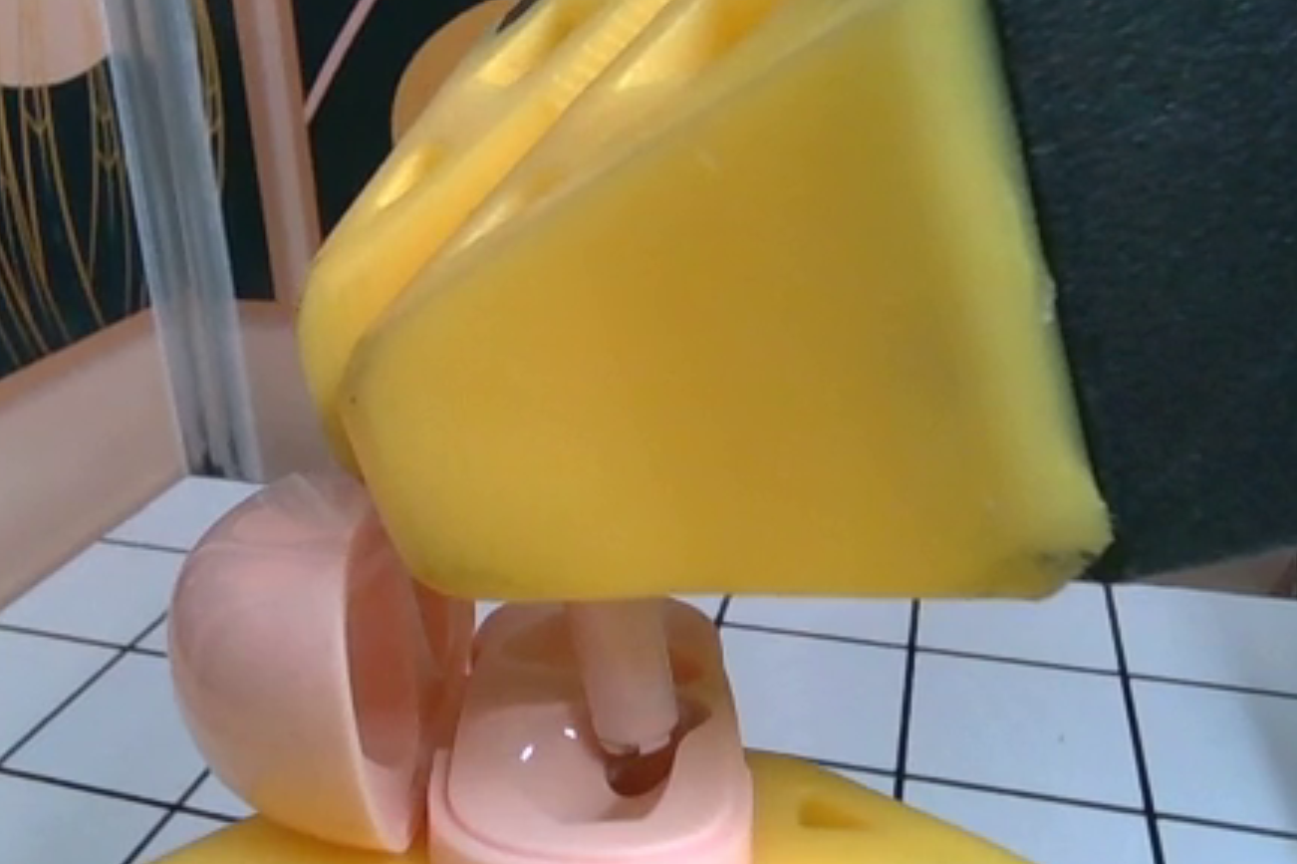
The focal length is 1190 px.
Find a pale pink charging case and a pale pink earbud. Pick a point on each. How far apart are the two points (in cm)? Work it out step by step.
Pale pink charging case: pixel (581, 862), depth ≈ 6.5 cm
Pale pink earbud: pixel (629, 704), depth ≈ 7.5 cm
Difference in the image plane ≈ 0.7 cm
Depth difference = 7.5 - 6.5 = 1.0 cm
Distance = √(difference in the image plane² + depth difference²) = √(0.7² + 1.0²) = 1.2 cm
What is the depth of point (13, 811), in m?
0.516
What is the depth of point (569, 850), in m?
0.065
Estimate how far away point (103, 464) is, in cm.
79.6
